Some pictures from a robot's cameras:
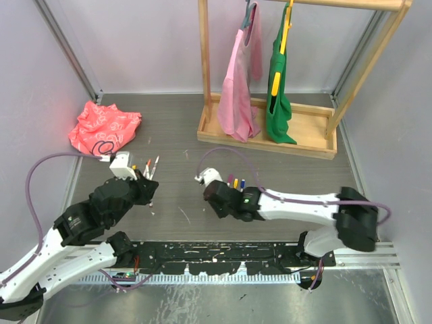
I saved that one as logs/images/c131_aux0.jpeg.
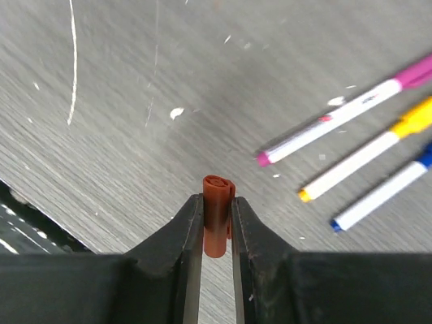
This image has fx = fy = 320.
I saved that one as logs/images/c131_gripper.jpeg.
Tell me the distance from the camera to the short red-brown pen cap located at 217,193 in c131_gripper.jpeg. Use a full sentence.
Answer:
The camera is separated from the short red-brown pen cap located at 217,193 in c131_gripper.jpeg by 5.4 inches.
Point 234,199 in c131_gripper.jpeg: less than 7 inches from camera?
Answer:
yes
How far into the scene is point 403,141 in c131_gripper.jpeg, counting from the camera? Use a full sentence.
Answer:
The photo places point 403,141 in c131_gripper.jpeg at a depth of 8.3 inches.
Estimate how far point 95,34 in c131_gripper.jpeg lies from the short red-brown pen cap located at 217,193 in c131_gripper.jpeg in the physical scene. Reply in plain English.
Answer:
Straight-line distance, the short red-brown pen cap located at 217,193 in c131_gripper.jpeg to point 95,34 in c131_gripper.jpeg: 5.4 inches.
